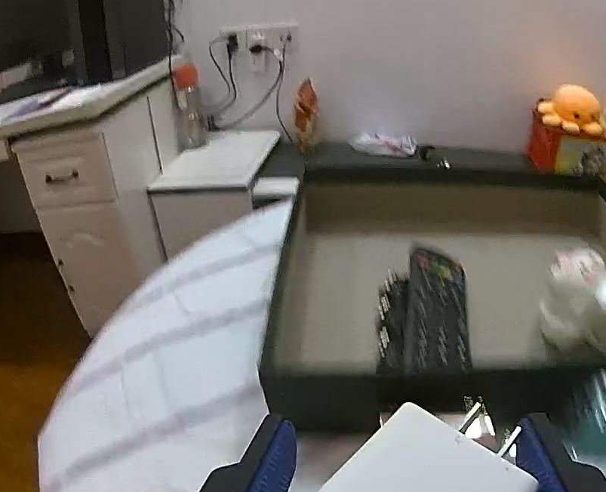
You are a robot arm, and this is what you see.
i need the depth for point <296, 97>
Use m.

1.443

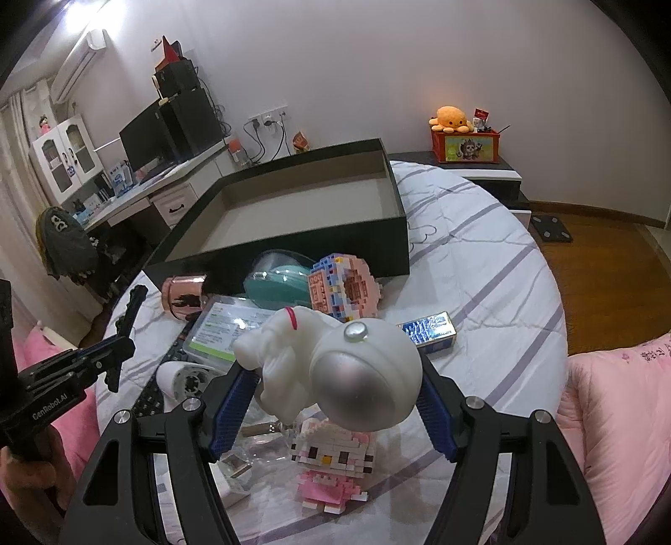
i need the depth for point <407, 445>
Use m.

0.120

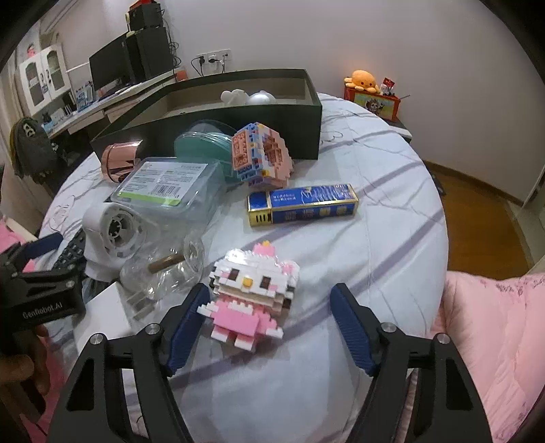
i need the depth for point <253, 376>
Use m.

0.087

